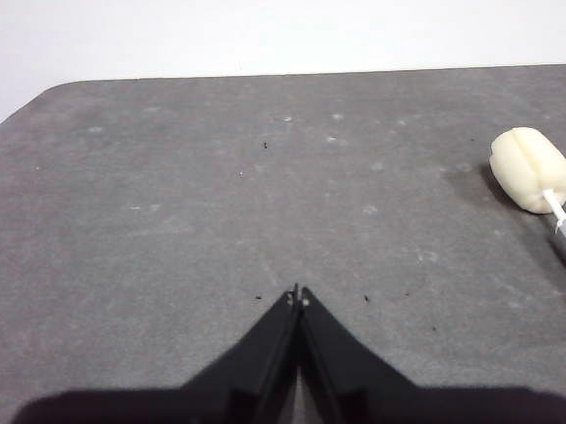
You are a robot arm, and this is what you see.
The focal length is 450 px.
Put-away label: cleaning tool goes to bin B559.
Find the depth of pixel (181, 96). Measure in inches.
Answer: roughly 25.7 inches
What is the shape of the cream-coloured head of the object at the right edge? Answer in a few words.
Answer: Rounded, like a barrel
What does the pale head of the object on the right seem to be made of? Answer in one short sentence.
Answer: It seems to be made of soft foam or sponge.
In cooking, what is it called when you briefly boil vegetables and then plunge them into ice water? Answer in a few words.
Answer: Blanching
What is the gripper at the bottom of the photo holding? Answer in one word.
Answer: Nothing
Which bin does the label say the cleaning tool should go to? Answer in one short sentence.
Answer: It should go to bin B559.
is the cup brush seen at (545, 188) further away than 6.8 inches from cam
Answer: yes
